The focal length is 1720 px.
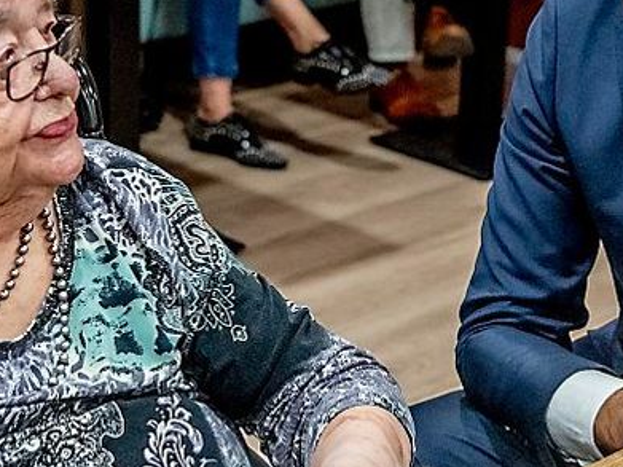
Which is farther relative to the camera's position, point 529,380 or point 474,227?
point 474,227

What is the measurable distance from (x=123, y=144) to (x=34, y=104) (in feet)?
7.79

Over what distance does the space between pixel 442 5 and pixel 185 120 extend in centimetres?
93

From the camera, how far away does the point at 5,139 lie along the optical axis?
5.25 feet

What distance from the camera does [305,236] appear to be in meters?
4.25

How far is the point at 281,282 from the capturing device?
3.95m

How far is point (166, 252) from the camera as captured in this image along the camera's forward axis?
1.70 metres

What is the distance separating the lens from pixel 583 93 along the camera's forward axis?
2.01m

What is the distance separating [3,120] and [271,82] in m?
3.95

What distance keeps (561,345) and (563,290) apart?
0.22ft

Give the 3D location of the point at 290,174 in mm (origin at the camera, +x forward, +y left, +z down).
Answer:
(4689, 56, -160)

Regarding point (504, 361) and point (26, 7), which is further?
point (504, 361)

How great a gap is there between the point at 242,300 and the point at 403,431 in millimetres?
208

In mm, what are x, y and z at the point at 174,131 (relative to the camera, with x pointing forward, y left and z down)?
(5015, 397, -296)

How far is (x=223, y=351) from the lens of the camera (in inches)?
68.0

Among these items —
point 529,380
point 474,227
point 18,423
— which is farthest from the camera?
point 474,227

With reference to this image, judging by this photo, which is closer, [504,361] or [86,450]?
[86,450]

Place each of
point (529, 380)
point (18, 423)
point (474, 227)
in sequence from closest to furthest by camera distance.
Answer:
point (18, 423), point (529, 380), point (474, 227)

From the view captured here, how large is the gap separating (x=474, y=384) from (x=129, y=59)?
213cm

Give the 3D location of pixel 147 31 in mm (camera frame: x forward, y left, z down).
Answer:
(4934, 467, -577)

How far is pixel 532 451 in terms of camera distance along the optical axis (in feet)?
6.56

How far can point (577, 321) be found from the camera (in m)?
2.09

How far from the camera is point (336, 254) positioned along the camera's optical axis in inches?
163
